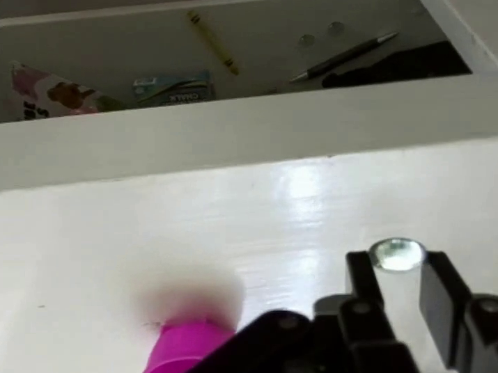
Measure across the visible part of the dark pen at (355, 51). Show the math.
True span ≈ 13.2 cm
Edges: (294, 82), (395, 32)
Span in the image = sqrt((395 - 294)^2 + (82 - 32)^2) = 113 px
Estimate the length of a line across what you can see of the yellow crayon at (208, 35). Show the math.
True span ≈ 8.6 cm
Edges: (189, 11), (237, 74)
Span in the image = sqrt((237 - 189)^2 + (74 - 11)^2) = 79 px
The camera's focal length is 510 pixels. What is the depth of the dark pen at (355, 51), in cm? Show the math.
Distance from the camera = focal length * true span / span in the image = 510 * 13.2 / 113 = 59.6 cm
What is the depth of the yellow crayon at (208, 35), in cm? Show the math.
Distance from the camera = focal length * true span / span in the image = 510 * 8.6 / 79 = 55.5 cm
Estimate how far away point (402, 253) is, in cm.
18.2
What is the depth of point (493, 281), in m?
0.315
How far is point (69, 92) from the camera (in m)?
0.597
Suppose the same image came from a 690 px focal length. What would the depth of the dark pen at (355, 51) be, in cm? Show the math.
Distance from the camera = focal length * true span / span in the image = 690 * 13.2 / 113 = 80.6 cm
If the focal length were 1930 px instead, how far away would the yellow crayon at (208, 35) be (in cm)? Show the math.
Distance from the camera = focal length * true span / span in the image = 1930 * 8.6 / 79 = 210.1 cm
